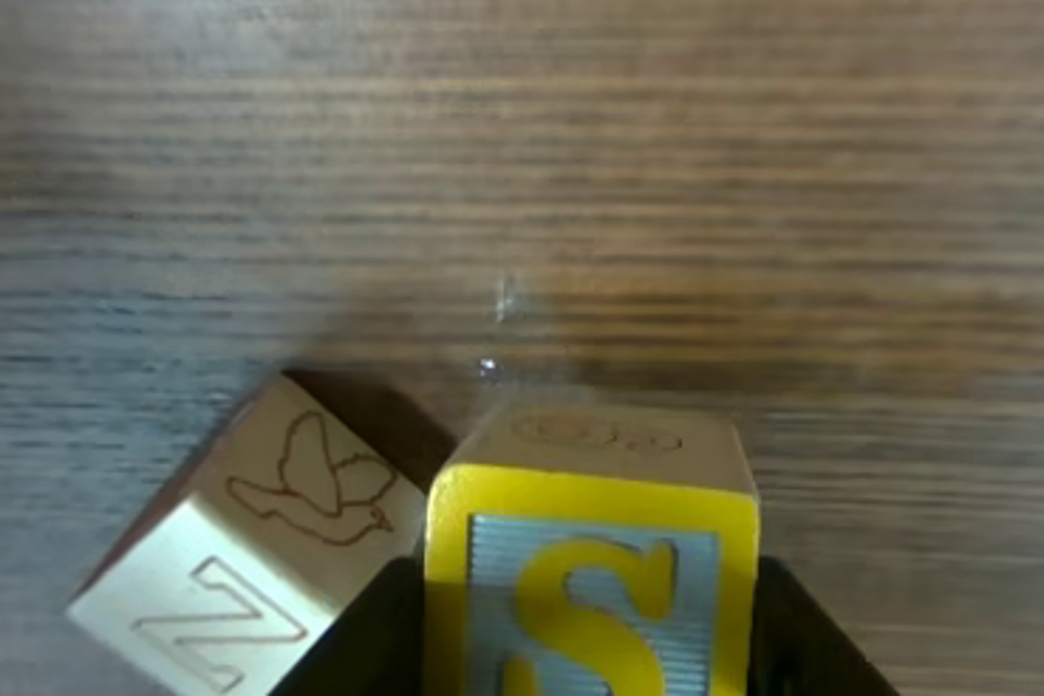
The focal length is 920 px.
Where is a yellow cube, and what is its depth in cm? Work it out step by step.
Position in the image: (589, 544)
Edge pixels: (428, 588), (751, 588)
Size in the image = 751 − 428 = 323 px
True size ≈ 2.9 cm
Depth = focal length × true size ÷ size in the image = 920 × 2.9 ÷ 323 = 8.3 cm
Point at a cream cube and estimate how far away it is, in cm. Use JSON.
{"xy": [264, 536], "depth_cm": 11.0}
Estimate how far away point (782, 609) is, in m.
0.079
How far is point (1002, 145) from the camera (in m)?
0.110
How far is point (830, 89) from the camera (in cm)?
10.9
